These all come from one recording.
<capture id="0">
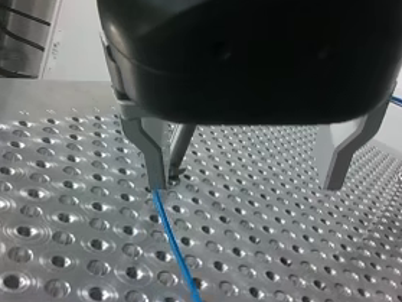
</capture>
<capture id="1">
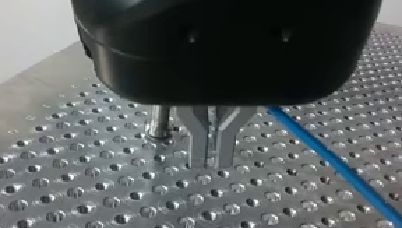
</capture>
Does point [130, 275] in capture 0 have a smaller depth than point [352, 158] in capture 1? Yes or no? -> Yes.
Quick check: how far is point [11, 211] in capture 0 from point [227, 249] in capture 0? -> 0.100 m.
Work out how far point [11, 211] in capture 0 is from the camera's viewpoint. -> 0.180 m.
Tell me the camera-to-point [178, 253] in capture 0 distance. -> 0.196 m.
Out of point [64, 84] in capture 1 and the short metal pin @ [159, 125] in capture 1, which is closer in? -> The short metal pin @ [159, 125] in capture 1.
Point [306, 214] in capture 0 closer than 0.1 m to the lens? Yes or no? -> No.
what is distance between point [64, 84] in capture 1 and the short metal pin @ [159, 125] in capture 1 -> 0.103 m.
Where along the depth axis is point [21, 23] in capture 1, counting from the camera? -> 1.338 m.
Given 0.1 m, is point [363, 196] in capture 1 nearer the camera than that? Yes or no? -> No.
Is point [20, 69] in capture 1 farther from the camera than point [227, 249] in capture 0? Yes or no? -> Yes.
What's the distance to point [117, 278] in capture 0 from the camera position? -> 0.168 m.
